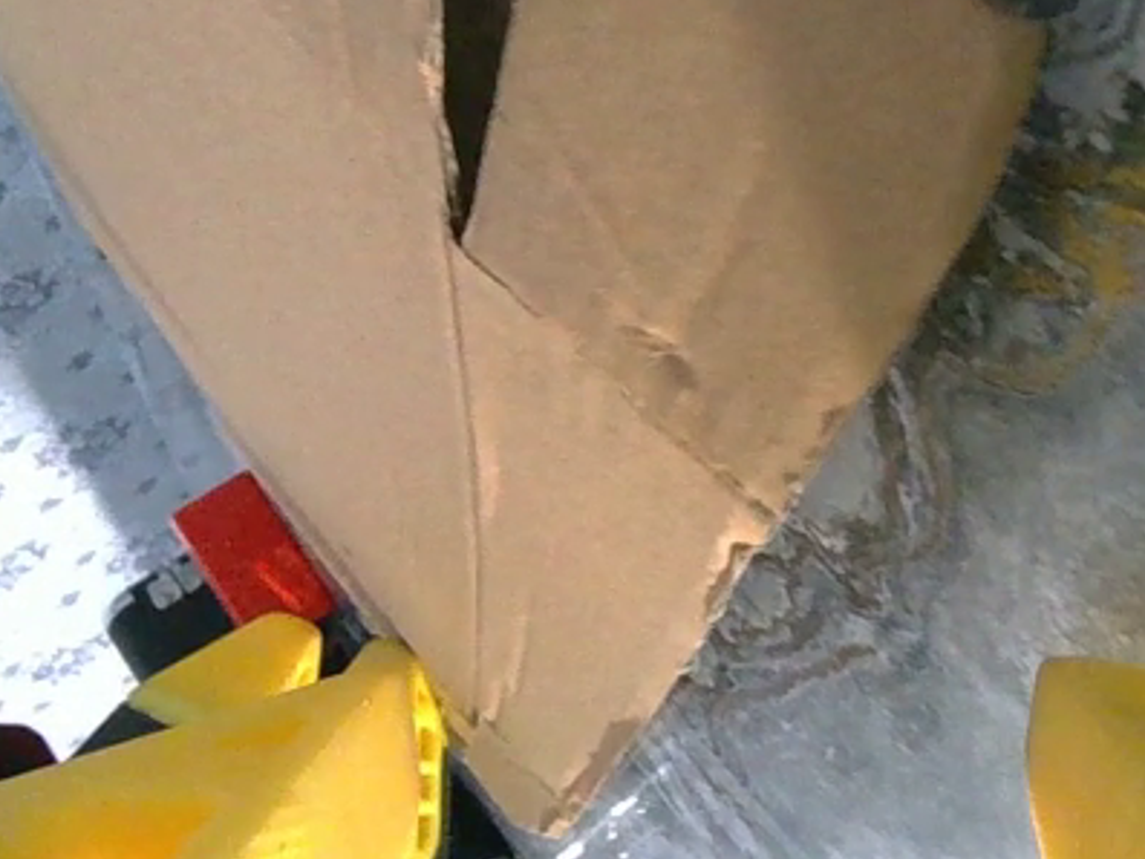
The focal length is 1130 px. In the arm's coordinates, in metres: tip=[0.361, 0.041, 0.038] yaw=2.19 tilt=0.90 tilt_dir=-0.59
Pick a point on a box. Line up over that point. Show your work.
Box: at (529, 272)
Going straight down, the gripper lands at: (915, 561)
Gap right in the picture ≈ -0.051 m
Gap up in the picture ≈ 0.008 m
Picture right, in the arm's axes = (cos(yaw), sin(yaw)) = (cos(2.19), sin(2.19)) = (-0.580, 0.814)
Picture up, in the arm's axes = (-sin(yaw), cos(yaw)) = (-0.814, -0.580)
Move = gap right × picture right + gap up × picture up = -0.051 × (-0.580, 0.814) + 0.008 × (-0.814, -0.580) = (0.023, -0.046) m
Goal = tip + move = (0.361, 0.041) + (0.023, -0.046) = (0.384, -0.005) m
Distance to move = √(0.023² + (-0.046)²) = 0.051 m
Lined up before the move (within 0.02 m)? 0.051 ≥ 0.02, so no
